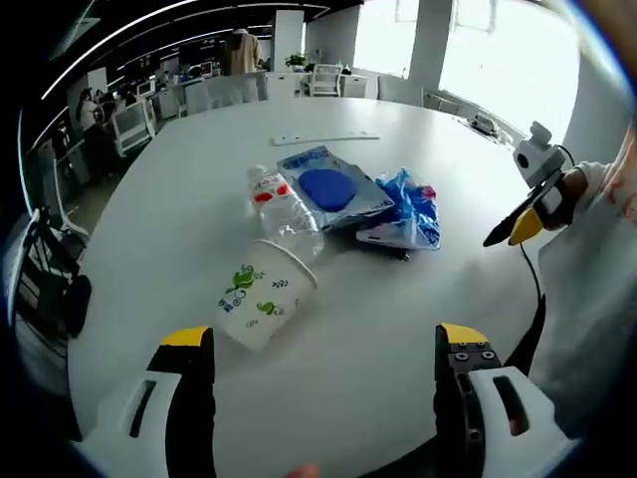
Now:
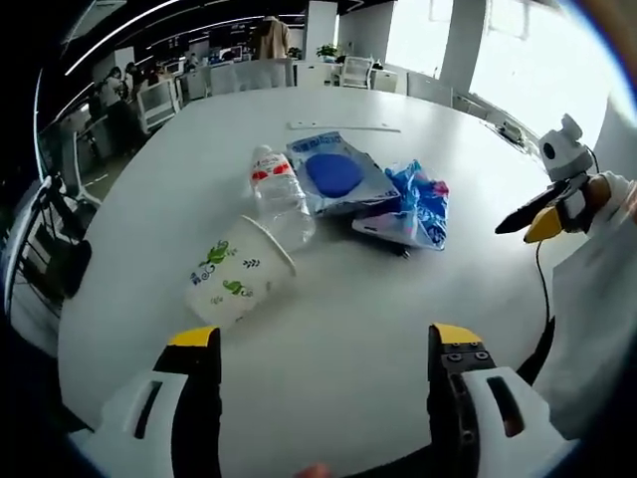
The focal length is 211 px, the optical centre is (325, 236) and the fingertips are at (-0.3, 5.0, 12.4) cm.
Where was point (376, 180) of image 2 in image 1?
[370, 191]
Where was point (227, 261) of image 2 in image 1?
[256, 284]
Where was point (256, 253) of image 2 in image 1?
[283, 274]
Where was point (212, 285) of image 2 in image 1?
[246, 309]
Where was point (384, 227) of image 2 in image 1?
[386, 235]
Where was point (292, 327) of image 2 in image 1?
[318, 337]
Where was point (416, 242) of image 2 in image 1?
[416, 245]
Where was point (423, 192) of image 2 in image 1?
[413, 198]
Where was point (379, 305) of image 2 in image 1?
[389, 309]
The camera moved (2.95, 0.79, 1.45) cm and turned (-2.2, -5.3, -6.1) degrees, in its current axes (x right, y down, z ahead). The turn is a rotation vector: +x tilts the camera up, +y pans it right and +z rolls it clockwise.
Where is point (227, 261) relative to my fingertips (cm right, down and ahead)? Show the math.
In image 1: (256, 284)
Lens distortion: too large to triangulate
Depth by eye: about 13.9 cm
Right of the camera: about -7.0 cm
Down from the camera: about 1.8 cm
From the fingertips = (right, down, depth) - fingertips = (-7.0, 1.8, 13.9) - (-0.3, 5.0, 12.4) = (-6.7, -3.2, 1.5) cm
Would closing now pinch that exact spot? no
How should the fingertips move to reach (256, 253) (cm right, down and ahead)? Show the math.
In image 1: (283, 274)
Lens distortion: small
Without the rotation = (283, 274) rotated by (2.2, 5.3, 6.1) degrees = (300, 262)
Shift in x = 300 - 256 = 44 px
Pixels from centre = 300 - 325 = -25 px
Depth = (focal length * move right - pixels from centre * move ahead) / shift = (211 * 2.95 - (-25) * 1.45) / 44 = (622.45 - (-36.25)) / 44 = 658.7 / 44 = 15.0 cm
Right of the camera: about -5.1 cm
Down from the camera: about 1.2 cm
From the fingertips = (right, down, depth) - fingertips = (-5.1, 1.2, 15.0) - (-0.3, 5.0, 12.4) = (-4.8, -3.8, 2.6) cm
Would closing now pinch that exact spot? no
